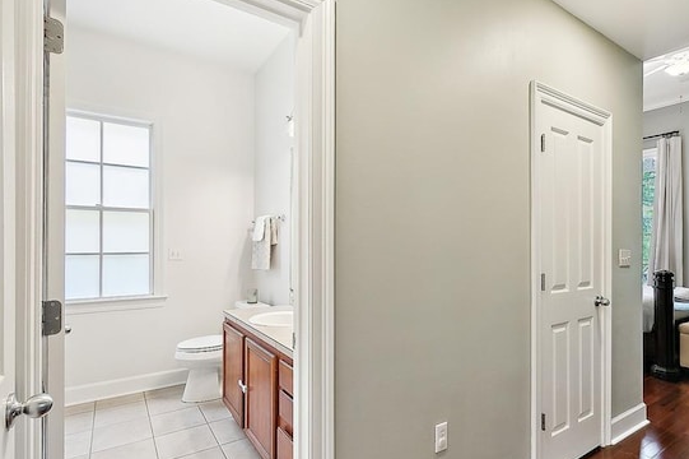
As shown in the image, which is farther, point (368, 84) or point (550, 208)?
point (550, 208)

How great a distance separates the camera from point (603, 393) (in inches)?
92.9

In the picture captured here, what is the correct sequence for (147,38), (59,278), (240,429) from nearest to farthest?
1. (59,278)
2. (240,429)
3. (147,38)

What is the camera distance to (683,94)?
491 centimetres

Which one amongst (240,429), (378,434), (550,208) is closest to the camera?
(378,434)

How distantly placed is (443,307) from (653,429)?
2230mm

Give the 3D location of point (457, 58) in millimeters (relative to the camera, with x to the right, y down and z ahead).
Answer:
(495, -748, 1695)

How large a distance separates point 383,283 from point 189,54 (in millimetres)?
3130

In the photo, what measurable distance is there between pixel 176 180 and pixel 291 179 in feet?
3.71

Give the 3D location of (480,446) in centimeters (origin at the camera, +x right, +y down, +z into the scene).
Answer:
(63, 100, 170)

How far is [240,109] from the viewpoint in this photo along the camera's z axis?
377 cm

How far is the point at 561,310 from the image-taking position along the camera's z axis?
6.95 ft

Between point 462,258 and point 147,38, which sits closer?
point 462,258

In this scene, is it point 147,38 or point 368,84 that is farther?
point 147,38

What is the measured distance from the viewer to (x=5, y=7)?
696 millimetres

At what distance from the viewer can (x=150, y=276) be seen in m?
3.35

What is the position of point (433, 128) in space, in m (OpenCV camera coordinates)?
(0.37, -0.42, 1.61)

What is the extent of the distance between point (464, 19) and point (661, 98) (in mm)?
4919

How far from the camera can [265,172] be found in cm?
361

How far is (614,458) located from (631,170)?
185 cm

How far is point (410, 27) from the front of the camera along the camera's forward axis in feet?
5.10

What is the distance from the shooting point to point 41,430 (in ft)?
2.98

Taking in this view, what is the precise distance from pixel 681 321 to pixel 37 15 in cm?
507
